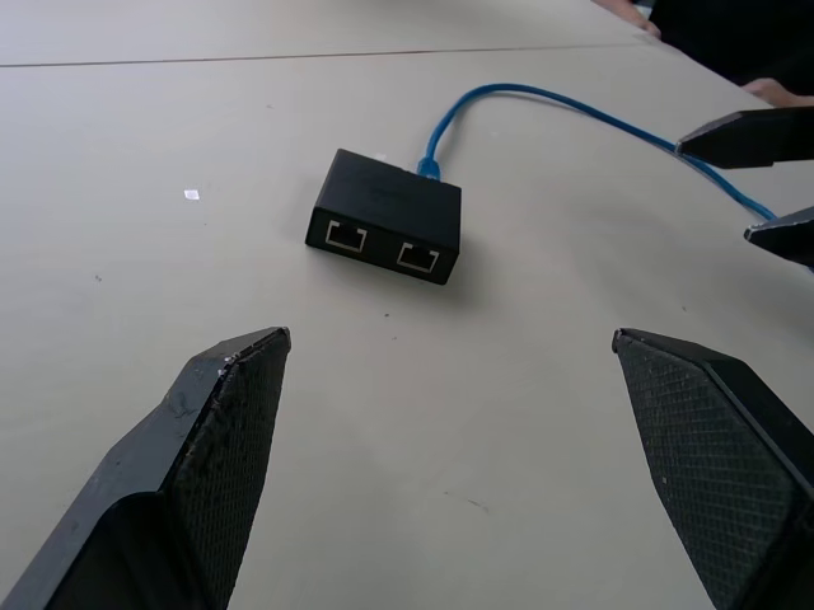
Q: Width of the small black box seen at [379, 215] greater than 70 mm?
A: no
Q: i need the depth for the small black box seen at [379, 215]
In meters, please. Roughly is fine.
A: 0.19 m
